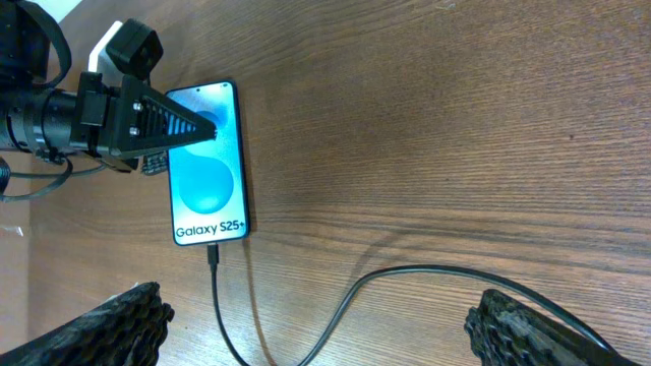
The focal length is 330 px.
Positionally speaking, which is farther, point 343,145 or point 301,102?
point 301,102

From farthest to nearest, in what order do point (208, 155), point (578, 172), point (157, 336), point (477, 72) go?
point (208, 155), point (477, 72), point (578, 172), point (157, 336)

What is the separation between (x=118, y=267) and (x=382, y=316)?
0.42 meters

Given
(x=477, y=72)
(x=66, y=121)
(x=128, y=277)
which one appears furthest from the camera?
(x=128, y=277)

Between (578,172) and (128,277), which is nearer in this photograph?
(578,172)

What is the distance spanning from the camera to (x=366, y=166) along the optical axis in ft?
0.82

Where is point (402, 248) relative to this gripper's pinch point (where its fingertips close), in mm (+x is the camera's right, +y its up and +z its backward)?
(56, -12, -136)

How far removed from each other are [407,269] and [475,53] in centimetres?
14.8

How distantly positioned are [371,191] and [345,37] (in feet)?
0.41

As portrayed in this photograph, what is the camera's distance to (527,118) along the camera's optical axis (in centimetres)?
18.9

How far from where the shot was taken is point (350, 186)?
25.6 cm

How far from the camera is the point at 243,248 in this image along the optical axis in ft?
1.06

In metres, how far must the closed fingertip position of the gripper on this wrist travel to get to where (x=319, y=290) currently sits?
0.18

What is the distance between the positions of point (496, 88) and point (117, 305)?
21.4cm

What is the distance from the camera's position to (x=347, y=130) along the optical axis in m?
0.26

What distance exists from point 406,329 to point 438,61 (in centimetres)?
18.4

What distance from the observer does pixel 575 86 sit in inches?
6.96

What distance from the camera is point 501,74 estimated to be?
198 millimetres

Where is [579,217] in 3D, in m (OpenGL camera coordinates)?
(0.137, -0.019, -0.174)

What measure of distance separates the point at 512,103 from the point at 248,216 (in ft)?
0.77

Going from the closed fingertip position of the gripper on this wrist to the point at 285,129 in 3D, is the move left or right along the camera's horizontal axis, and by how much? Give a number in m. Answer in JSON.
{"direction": "left", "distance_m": 0.033}

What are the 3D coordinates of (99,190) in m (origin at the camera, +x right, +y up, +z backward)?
(-0.358, -0.013, -0.525)

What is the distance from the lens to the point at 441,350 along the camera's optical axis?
213mm

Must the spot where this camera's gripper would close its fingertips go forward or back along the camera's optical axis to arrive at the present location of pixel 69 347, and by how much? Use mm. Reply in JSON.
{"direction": "back", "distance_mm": 33}

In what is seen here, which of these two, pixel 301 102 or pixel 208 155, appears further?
pixel 208 155

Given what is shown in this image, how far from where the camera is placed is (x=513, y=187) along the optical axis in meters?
0.19

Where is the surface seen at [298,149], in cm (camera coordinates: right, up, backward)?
(-2.1, 2.8, -28.8)
